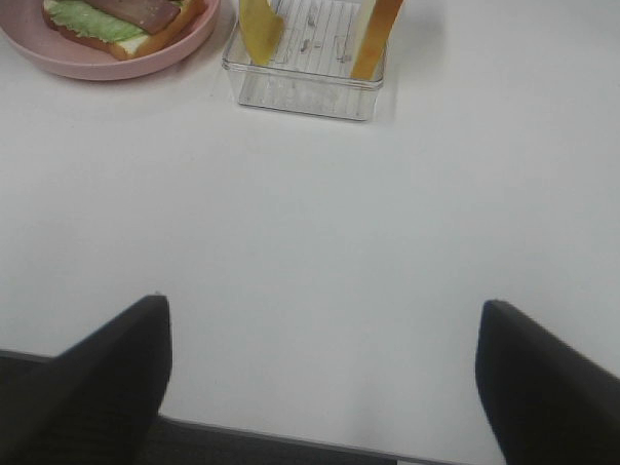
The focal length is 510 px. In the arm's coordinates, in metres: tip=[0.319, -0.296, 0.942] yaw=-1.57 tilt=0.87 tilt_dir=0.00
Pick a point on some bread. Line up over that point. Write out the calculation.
Bread: pixel (145, 44)
Spot straight below the gripper: (320, 427)
Error right in the picture ~ -0.155 m
Error up in the picture ~ 0.312 m
Picture right, in the arm's axes = (cos(yaw), sin(yaw)) = (cos(-1.57), sin(-1.57)) = (0.001, -1.000)
Picture up, in the arm's axes = (-sin(yaw), cos(yaw)) = (1.000, 0.001)
Move = error right * picture right + error up * picture up = -0.155 * (0.001, -1.000) + 0.312 * (1.000, 0.001) = (0.312, 0.155) m
Goal = tip + move = (0.319, -0.296) + (0.312, 0.155) = (0.631, -0.141) m
Distance to move = sqrt(0.312**2 + 0.155**2) = 0.348 m
Already lined up (within 0.02 m)? 0.348 >= 0.02, so no
